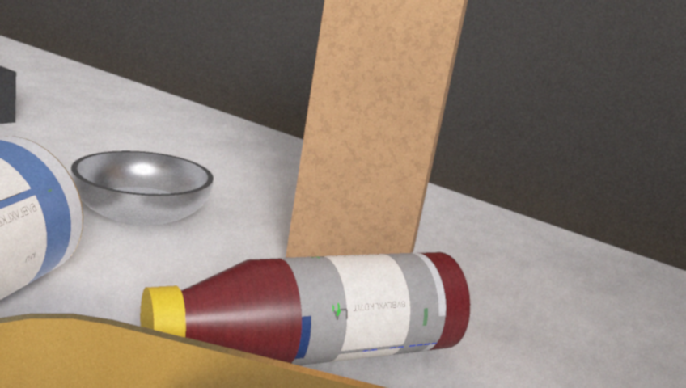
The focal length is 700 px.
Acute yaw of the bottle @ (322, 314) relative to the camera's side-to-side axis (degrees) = 25
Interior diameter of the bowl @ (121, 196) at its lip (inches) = 3.3
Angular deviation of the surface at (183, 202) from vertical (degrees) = 7
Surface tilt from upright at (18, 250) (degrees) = 3
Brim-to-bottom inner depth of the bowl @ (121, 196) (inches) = 0.9
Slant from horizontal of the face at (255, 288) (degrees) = 38
